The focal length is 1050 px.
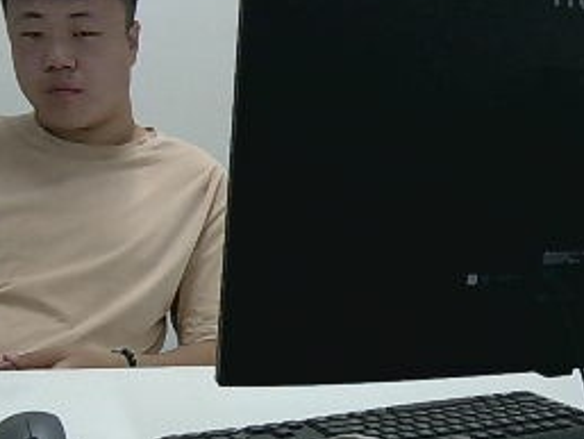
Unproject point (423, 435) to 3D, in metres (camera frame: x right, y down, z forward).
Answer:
(0.122, 0.200, 0.954)

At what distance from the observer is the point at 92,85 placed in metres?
1.514

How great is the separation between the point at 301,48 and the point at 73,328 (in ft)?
2.827

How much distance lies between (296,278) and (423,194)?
10.3 centimetres

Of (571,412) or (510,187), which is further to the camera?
(571,412)

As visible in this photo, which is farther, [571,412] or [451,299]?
[571,412]

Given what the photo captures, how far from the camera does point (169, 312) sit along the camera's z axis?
1.560 meters

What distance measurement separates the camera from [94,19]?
149.5 centimetres

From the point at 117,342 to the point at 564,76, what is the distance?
2.892 feet

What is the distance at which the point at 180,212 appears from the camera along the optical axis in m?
1.536

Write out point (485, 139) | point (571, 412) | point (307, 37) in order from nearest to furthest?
point (307, 37) < point (485, 139) < point (571, 412)

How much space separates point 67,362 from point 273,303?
0.753 m

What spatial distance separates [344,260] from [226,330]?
0.090 meters

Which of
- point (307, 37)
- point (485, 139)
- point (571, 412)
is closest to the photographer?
point (307, 37)

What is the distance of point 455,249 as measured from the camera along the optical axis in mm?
714

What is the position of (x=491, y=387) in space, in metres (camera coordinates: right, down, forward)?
(0.220, 0.185, 1.135)

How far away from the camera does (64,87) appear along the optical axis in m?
1.503

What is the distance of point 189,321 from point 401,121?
90.9 centimetres

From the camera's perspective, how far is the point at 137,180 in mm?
1541

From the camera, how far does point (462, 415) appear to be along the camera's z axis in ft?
3.345

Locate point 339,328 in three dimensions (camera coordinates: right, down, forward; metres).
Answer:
(0.032, 0.073, 0.694)

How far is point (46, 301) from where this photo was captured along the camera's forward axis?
1.430m
